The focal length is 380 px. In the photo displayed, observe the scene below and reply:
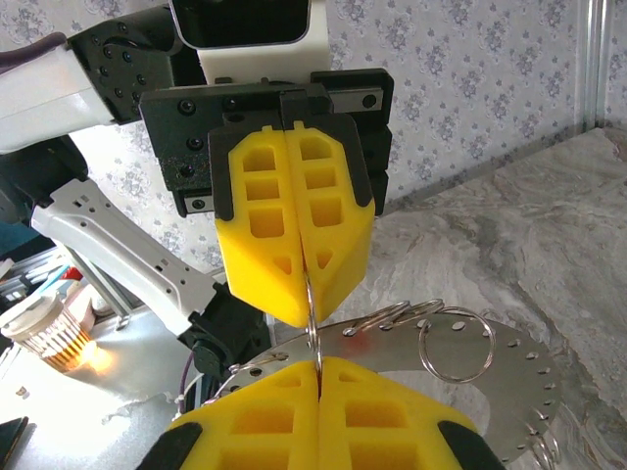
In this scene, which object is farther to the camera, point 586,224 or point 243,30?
point 586,224

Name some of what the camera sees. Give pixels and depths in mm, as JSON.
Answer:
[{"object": "perforated curved metal plate", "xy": [490, 377], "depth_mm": 137}]

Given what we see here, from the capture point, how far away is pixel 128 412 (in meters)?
0.55

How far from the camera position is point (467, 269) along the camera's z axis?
55.2cm

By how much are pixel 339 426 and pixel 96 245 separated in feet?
1.34

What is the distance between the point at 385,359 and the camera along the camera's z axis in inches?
5.30

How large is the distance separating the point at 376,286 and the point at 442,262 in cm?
10.6

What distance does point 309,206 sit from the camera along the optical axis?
117 millimetres

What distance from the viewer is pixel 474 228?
622 millimetres

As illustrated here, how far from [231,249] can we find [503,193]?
2.195 feet

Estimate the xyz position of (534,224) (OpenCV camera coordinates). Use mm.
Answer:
(336, -16, 582)

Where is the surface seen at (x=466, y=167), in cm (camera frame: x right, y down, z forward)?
(31.8, -14.1, 79.8)

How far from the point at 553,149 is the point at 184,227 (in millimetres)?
723

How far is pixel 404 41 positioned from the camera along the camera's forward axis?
64.9 cm

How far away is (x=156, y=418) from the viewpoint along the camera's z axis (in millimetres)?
521

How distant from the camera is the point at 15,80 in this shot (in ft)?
0.93

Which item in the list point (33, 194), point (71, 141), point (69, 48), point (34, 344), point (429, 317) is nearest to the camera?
point (429, 317)

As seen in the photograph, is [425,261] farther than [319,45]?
Yes
